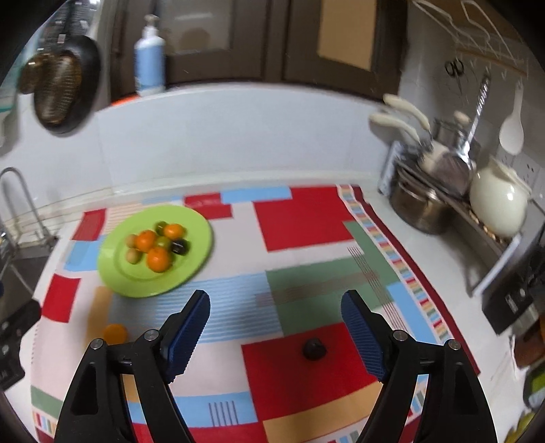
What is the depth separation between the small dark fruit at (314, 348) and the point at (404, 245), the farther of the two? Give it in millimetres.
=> 179
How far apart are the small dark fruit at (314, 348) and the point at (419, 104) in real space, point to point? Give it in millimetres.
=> 631
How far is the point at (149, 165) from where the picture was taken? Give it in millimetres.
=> 375
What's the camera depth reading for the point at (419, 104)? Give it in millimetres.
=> 394
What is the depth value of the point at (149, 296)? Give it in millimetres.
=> 258
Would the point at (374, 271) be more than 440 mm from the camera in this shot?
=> no
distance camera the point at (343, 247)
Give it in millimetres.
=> 370
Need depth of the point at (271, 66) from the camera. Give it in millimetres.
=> 354
